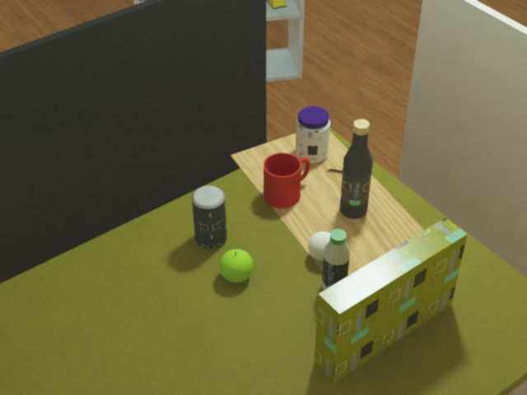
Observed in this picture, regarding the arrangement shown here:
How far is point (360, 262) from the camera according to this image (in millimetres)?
1689

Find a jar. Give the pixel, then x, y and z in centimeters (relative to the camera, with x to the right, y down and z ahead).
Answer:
(313, 134), at (11.0, -13.9, 185.1)

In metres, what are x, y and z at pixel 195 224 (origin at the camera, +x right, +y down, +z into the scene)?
(-0.136, 0.054, 1.685)

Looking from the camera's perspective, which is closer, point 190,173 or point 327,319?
point 327,319

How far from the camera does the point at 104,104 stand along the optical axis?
75.09 inches

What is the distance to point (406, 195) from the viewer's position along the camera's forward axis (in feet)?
6.022

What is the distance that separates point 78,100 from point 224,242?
46.9cm

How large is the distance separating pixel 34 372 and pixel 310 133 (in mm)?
770

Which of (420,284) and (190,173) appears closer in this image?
(420,284)

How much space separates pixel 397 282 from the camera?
1.412m

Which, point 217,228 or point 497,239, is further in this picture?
point 497,239

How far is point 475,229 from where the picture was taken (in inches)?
85.90

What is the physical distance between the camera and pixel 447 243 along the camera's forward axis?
146.2cm

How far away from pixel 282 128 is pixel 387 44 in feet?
2.474

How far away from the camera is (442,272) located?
4.930 feet

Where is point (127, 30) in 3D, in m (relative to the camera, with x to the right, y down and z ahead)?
(-0.297, -0.364, 1.832)

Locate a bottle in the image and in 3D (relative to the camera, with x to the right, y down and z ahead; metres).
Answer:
[335,259], at (0.134, 0.116, 1.561)

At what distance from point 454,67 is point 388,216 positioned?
450 mm

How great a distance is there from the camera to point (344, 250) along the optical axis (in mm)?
1559
